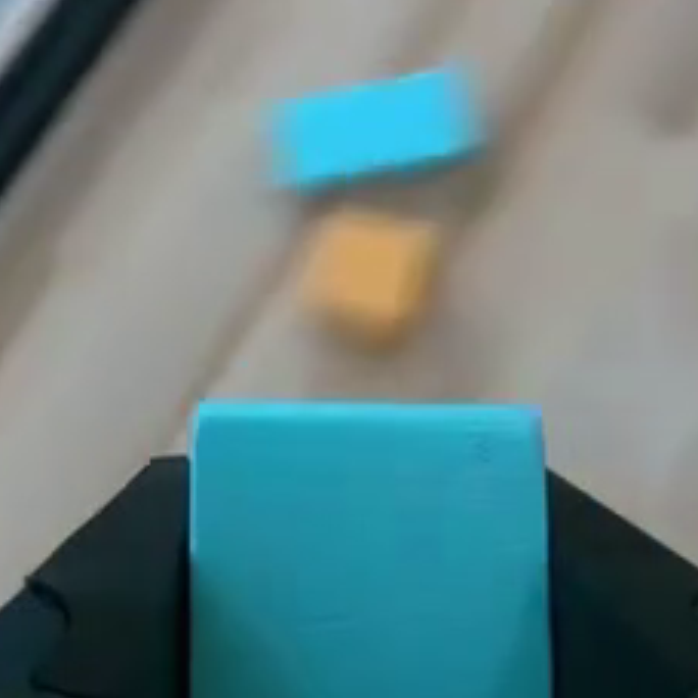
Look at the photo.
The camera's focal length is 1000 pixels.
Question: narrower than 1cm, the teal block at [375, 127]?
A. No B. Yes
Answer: A.

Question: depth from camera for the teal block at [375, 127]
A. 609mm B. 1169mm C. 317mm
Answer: C.

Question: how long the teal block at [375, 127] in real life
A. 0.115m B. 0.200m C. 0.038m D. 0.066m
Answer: D.

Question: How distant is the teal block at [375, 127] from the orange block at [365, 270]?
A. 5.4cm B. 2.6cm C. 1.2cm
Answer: A.

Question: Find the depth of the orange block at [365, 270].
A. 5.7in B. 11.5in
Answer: B.

